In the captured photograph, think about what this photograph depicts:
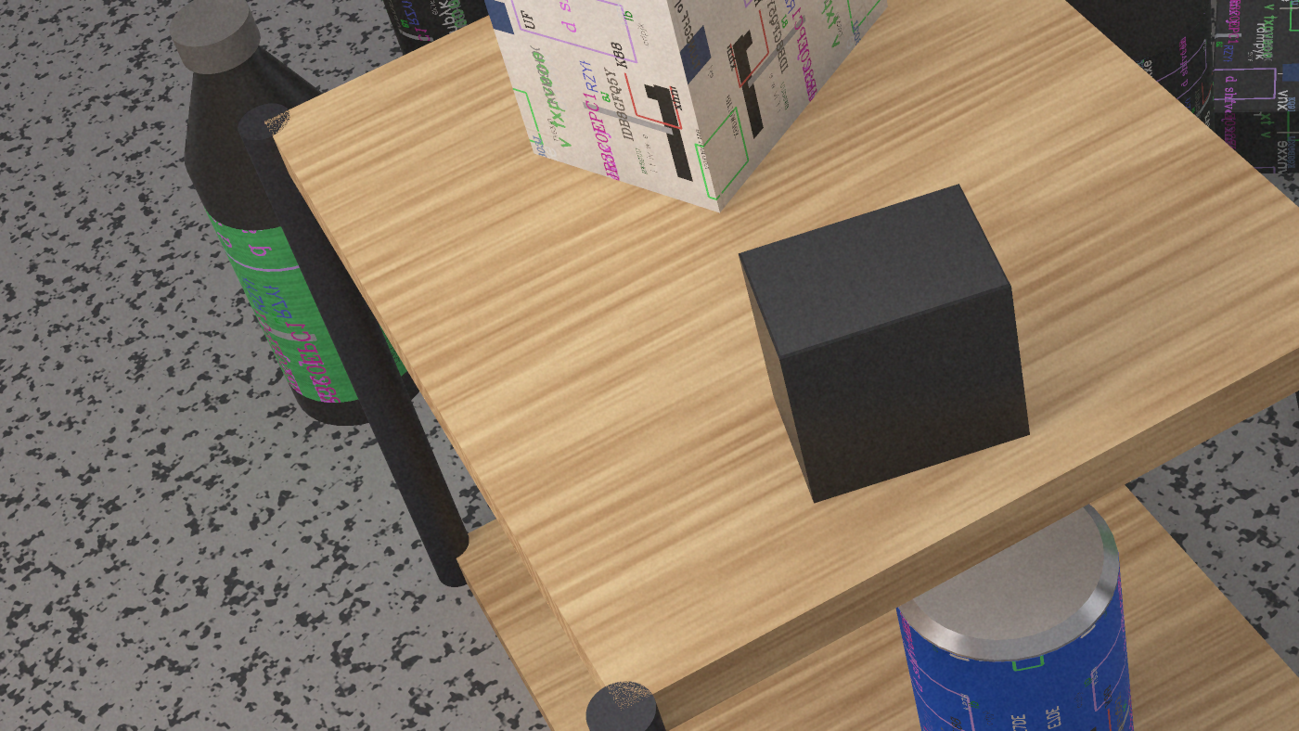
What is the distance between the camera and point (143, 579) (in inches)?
35.81

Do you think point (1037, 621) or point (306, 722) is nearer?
point (1037, 621)

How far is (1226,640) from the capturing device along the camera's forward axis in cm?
77.0

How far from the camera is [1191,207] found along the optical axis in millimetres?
607

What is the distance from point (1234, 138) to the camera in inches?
36.31

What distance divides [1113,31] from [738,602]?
0.990 feet

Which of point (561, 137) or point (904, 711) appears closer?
point (561, 137)

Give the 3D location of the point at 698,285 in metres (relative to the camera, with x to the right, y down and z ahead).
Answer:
(0.013, -0.022, 0.625)

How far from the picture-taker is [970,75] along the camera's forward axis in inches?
25.98

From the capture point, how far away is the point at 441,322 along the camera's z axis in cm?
63.6

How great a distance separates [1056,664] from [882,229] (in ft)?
0.540

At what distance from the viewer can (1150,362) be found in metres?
0.574

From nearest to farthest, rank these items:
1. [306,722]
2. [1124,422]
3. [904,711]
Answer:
[1124,422], [904,711], [306,722]

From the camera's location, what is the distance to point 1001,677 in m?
0.648

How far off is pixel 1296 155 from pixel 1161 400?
1.288 ft

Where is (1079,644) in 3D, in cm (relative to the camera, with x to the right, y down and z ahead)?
(12.1, 7.9, 64.5)

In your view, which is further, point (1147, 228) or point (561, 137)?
point (561, 137)

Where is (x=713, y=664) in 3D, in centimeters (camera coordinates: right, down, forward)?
(1.5, 7.1, 54.1)

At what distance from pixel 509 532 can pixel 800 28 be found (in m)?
0.170

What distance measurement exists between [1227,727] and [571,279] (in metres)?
0.278

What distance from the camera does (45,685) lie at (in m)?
0.883

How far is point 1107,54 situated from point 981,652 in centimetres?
17.4

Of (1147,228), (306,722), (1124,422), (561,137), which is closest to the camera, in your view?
(1124,422)
